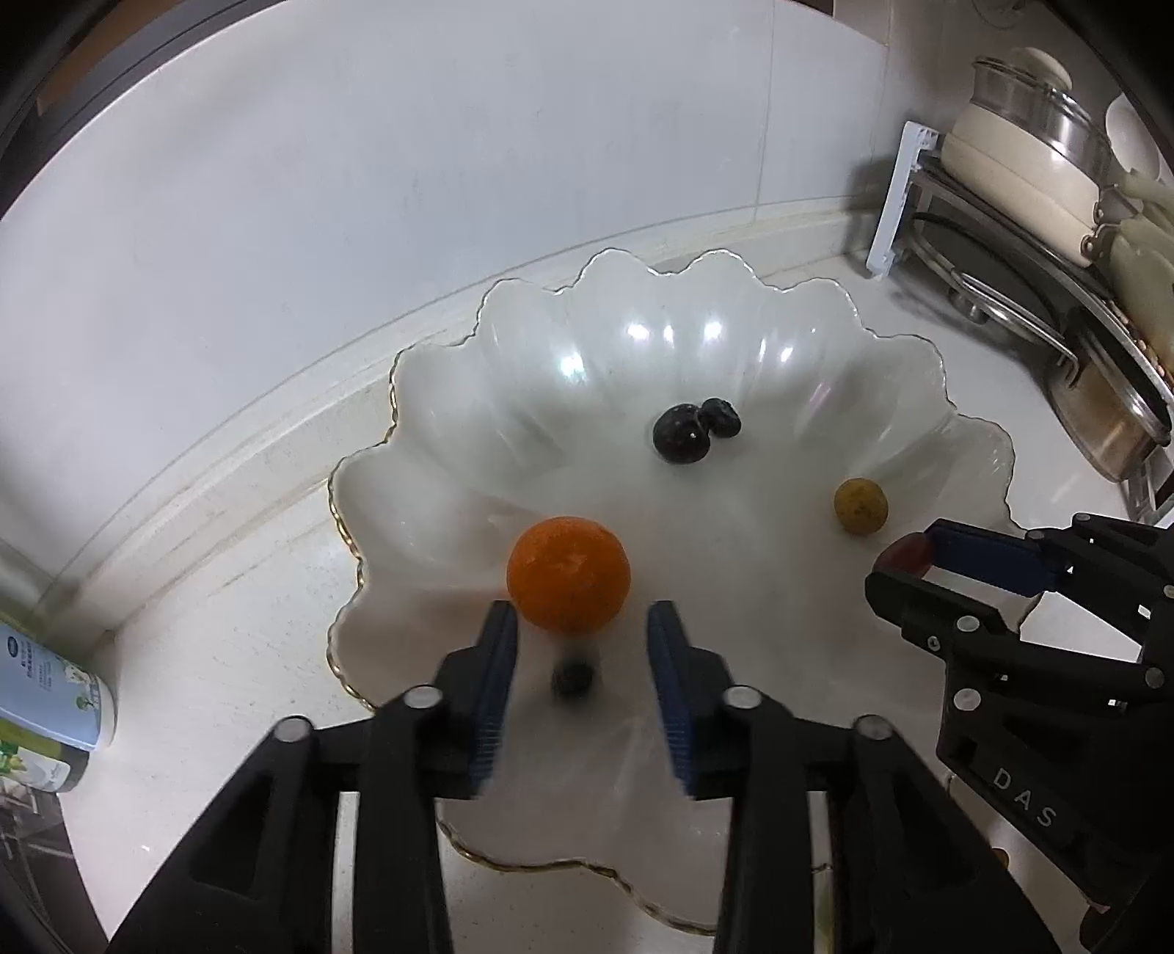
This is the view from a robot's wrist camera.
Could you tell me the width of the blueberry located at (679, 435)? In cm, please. About 2.4 cm across.
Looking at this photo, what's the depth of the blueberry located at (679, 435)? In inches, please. I'd say 7.7 in.
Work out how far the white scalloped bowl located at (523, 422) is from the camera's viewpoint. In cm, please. Close to 21.1 cm.
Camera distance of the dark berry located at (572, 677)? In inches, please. Somewhere near 6.2 in.
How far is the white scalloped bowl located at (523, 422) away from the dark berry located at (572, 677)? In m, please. ~0.117 m
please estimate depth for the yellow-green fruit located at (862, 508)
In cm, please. It's 17.3 cm away.
